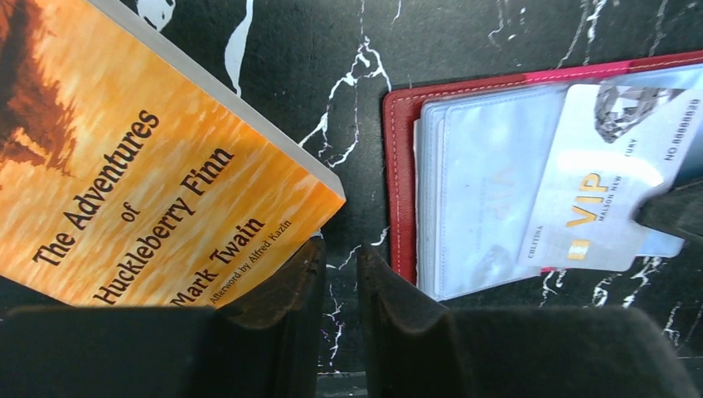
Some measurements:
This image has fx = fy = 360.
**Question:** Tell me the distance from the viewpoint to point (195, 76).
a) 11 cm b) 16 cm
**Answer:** a

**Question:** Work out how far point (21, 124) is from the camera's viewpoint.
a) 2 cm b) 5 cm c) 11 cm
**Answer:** c

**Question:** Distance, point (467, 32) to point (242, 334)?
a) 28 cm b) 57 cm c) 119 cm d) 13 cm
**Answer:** d

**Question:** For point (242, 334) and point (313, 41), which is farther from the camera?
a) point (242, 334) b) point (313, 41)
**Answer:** b

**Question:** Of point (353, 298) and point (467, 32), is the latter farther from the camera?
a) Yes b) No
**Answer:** b

